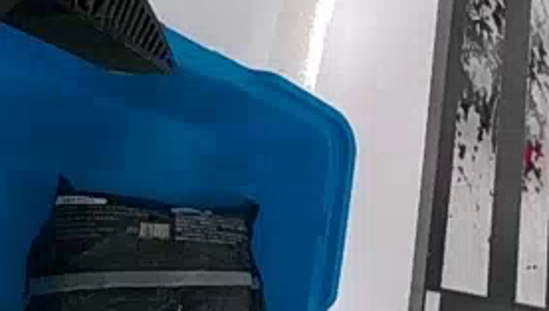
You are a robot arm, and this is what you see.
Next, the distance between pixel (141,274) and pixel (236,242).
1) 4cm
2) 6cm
2) 6cm

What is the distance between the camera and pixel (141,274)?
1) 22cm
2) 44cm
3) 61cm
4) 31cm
1) 22cm

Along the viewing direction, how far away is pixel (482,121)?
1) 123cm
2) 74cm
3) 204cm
3) 204cm

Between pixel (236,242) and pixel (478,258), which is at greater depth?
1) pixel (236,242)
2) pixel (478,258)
2) pixel (478,258)

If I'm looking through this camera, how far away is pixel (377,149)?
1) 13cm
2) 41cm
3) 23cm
2) 41cm

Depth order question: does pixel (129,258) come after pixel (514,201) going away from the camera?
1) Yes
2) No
2) No

